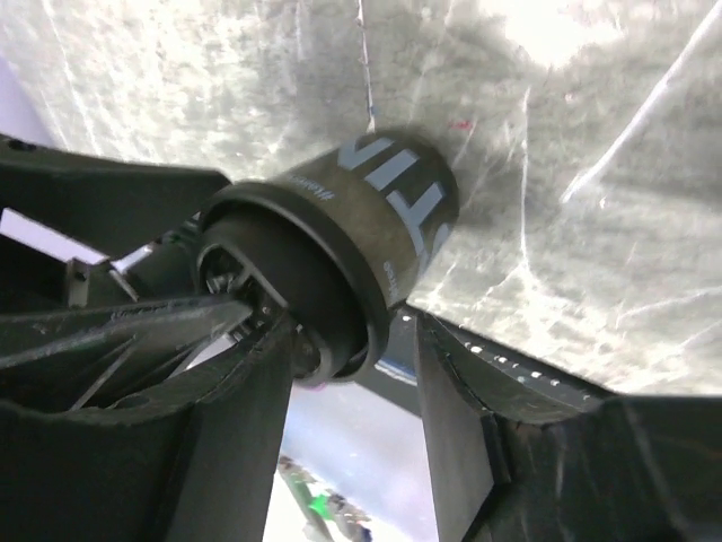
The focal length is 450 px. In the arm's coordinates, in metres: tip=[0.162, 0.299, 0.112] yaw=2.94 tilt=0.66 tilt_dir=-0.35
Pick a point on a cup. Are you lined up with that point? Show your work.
Cup: at (373, 216)
Going straight down, the gripper lands at: (370, 307)
Offset right in the image ~ -0.017 m
Offset up in the image ~ 0.017 m
Image right, in the arm's axes = (cos(yaw), sin(yaw)) = (cos(2.94), sin(2.94)) = (-0.980, 0.200)
Image up, in the arm's axes = (-sin(yaw), cos(yaw)) = (-0.200, -0.980)
Move = offset right * image right + offset up * image up = -0.017 * (-0.980, 0.200) + 0.017 * (-0.200, -0.980) = (0.013, -0.020) m
Target = tip + move = (0.162, 0.299) + (0.013, -0.020) = (0.175, 0.279) m
Distance to move = sqrt(0.013**2 + (-0.020)**2) = 0.024 m
Lined up (within 0.02 m)? 0.024 >= 0.02, so no
